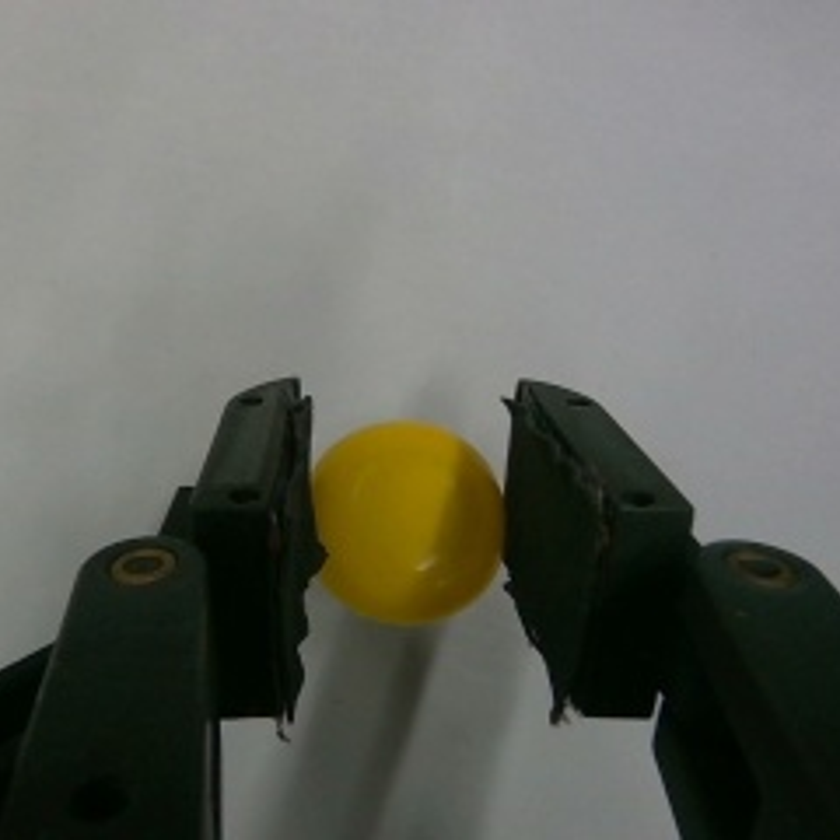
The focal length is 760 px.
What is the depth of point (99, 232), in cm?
15.5
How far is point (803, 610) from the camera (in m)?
0.06
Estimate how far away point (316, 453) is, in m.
0.14
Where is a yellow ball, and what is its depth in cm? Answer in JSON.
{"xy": [411, 516], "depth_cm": 8.9}
